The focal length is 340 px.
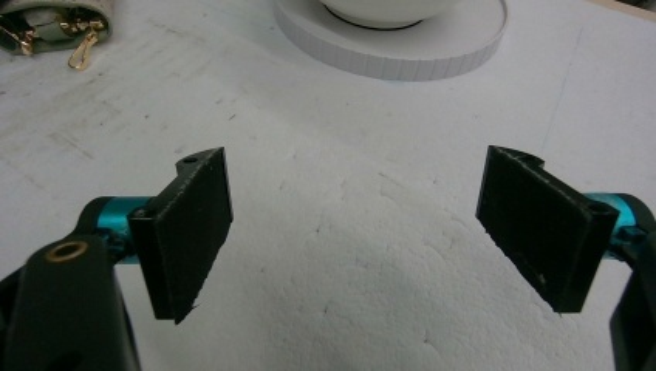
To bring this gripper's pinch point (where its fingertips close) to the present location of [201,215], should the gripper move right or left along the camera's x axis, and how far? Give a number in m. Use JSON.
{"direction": "left", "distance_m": 0.041}

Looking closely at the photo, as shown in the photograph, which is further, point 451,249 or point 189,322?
point 451,249

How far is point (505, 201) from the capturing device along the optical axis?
9.5 centimetres

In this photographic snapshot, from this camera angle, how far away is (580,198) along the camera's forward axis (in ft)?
0.242

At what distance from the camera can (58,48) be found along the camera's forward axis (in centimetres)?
19.9

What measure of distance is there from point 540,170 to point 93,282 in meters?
0.101

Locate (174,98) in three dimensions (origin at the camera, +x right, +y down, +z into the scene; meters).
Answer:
(-0.083, -0.047, 0.182)

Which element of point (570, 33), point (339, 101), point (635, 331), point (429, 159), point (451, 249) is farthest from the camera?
point (570, 33)

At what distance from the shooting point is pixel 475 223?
149 millimetres

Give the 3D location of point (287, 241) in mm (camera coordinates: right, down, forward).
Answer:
(-17, 23, 138)

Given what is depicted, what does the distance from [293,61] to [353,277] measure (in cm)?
13.9

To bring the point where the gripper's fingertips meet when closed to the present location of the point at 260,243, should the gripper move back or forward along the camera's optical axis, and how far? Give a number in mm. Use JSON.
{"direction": "forward", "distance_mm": 25}

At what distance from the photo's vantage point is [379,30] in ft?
0.689

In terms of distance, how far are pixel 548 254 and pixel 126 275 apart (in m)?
0.134

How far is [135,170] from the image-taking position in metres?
0.152

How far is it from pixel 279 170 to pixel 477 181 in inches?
3.75

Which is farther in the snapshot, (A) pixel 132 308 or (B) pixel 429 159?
(B) pixel 429 159

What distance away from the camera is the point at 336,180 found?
158mm

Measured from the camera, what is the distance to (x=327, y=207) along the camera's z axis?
149 millimetres

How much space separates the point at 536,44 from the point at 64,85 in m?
0.301

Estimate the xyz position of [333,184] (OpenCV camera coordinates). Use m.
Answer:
(0.003, 0.000, 0.156)

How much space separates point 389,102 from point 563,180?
9.7 centimetres

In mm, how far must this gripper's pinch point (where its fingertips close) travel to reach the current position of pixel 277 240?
42

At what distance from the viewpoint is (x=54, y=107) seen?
0.173m

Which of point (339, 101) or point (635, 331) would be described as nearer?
point (635, 331)

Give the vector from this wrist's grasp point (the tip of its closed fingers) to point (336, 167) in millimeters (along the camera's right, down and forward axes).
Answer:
(-4, -15, 50)

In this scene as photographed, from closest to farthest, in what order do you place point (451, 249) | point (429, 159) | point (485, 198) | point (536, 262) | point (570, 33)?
point (536, 262), point (485, 198), point (451, 249), point (429, 159), point (570, 33)
